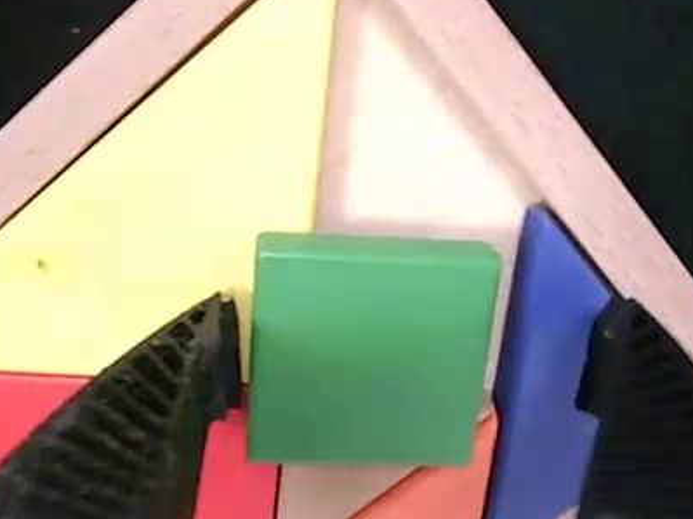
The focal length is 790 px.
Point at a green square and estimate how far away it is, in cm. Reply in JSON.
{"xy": [370, 351], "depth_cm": 11.7}
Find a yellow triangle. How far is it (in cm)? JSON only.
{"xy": [162, 228], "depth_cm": 12.5}
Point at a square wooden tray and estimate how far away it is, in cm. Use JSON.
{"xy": [455, 4], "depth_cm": 11.8}
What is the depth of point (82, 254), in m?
0.126
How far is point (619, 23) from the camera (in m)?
0.123
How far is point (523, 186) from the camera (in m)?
0.129
